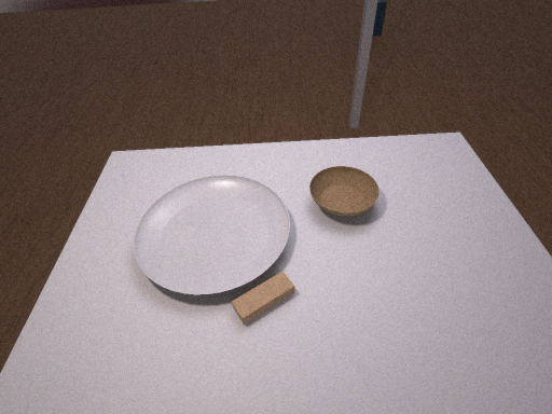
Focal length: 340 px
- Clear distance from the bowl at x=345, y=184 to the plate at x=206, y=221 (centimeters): 4.1
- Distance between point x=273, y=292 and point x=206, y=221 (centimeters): 16.2
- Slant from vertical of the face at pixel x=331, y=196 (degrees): 90
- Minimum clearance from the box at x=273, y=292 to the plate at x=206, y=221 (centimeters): 0.9
